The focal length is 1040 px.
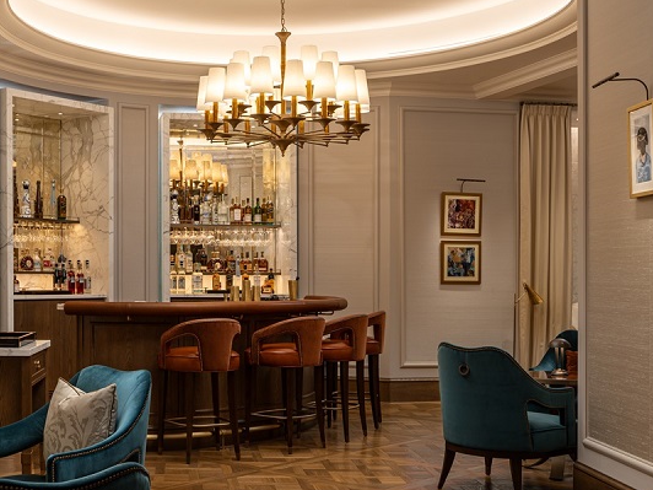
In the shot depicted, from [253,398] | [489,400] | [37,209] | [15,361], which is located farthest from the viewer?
[37,209]

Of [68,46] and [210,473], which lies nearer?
[210,473]

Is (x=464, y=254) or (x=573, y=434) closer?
(x=573, y=434)

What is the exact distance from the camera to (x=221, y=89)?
7.13m

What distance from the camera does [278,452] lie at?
290 inches

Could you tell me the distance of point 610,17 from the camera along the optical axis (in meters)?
5.47

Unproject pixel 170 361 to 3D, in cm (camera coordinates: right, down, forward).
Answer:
(-105, 77, 693)

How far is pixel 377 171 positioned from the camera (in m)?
10.1

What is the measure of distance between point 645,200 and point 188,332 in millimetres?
3100

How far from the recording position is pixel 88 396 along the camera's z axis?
12.6ft

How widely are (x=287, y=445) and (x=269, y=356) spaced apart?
65cm

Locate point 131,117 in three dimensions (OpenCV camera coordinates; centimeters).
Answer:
(-183, -120, 964)

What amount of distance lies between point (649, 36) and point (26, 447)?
340 centimetres

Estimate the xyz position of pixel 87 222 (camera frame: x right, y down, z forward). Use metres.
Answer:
(-2.22, -0.20, 9.53)

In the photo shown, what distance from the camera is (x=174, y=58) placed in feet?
31.3

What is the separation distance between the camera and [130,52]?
935cm

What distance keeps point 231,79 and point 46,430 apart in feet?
11.8

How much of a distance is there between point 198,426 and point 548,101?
5.20 m

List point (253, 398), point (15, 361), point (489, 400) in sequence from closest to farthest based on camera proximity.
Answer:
1. point (15, 361)
2. point (489, 400)
3. point (253, 398)

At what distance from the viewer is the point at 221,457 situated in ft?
23.5

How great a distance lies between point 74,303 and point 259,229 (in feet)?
11.1

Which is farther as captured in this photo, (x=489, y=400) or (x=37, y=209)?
(x=37, y=209)

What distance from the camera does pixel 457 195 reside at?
10.3m
